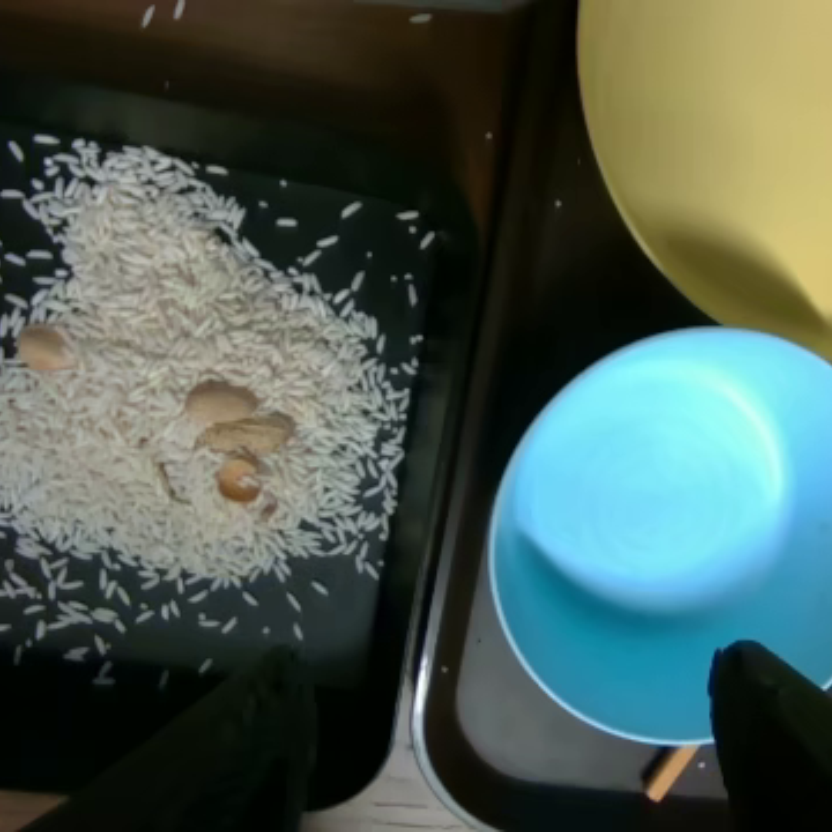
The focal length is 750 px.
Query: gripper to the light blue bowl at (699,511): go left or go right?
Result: right
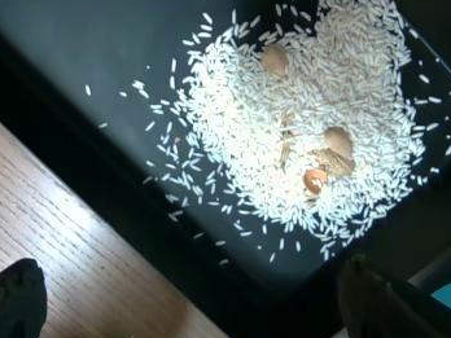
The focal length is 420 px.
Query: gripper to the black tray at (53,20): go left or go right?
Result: left
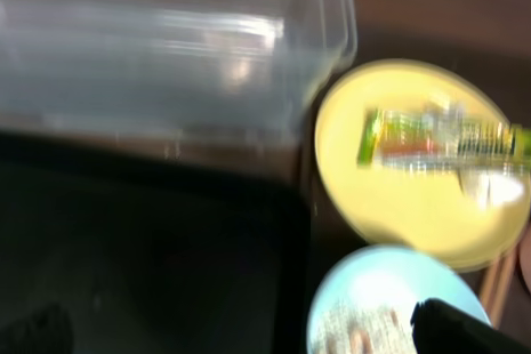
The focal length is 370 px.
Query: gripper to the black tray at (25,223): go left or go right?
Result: left
